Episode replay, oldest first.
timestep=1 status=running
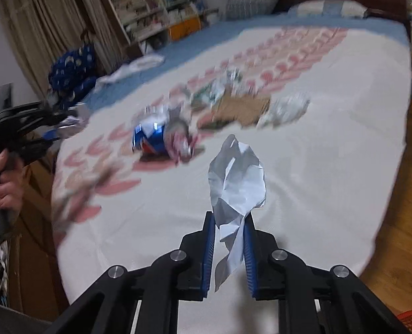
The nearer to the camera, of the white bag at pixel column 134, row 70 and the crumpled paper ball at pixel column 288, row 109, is the crumpled paper ball.
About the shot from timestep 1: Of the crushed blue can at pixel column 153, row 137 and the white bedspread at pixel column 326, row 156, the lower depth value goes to the white bedspread.
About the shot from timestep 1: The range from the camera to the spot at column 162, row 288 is 62 millimeters.
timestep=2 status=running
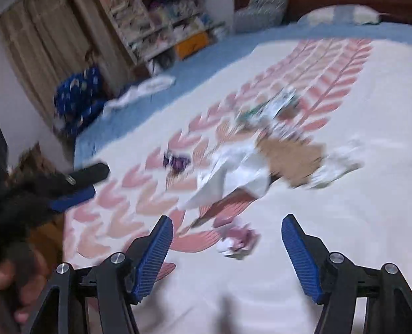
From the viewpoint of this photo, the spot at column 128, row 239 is 278 millimeters away.
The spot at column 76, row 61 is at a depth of 1645 millimeters.
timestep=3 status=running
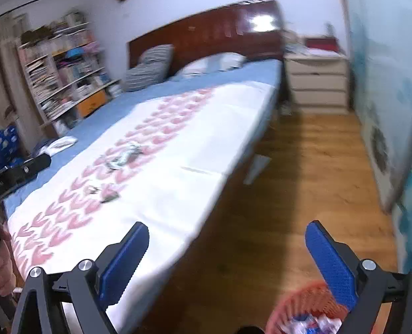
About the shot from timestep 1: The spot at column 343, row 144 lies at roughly 212 millimeters from the camera.
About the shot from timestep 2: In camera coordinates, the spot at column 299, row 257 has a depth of 83 millimeters.
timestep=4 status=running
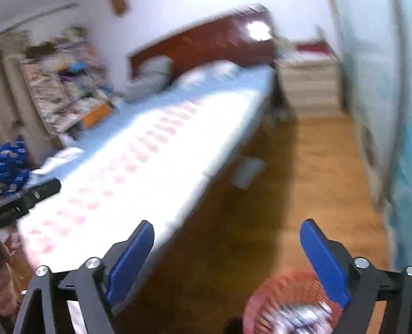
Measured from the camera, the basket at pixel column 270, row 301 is 503 millimeters away.
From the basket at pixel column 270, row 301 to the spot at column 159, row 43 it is 2495 millimeters.
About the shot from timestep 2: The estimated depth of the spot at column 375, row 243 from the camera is 132 millimeters.
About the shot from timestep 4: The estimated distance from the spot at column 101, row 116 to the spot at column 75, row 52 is 1098 millimeters.
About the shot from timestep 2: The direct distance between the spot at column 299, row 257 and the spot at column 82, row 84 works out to 1855 millimeters.
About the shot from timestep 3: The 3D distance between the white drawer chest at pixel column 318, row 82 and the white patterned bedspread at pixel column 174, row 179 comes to 1460 millimeters.
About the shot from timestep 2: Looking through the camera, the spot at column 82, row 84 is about 1390 millimeters away.
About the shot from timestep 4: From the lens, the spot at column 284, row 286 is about 499 millimeters away.
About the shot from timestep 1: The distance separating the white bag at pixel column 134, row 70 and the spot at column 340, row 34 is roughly 1137 millimeters.
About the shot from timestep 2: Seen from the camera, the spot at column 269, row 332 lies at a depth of 120 millimeters.
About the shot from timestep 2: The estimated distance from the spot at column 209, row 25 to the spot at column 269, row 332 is 2663 millimeters.
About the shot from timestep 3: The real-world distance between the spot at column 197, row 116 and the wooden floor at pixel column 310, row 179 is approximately 678 millimeters.
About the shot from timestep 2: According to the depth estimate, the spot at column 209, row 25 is 2047 millimeters from the camera.
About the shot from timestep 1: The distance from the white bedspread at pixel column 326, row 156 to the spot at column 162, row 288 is 221 millimeters.
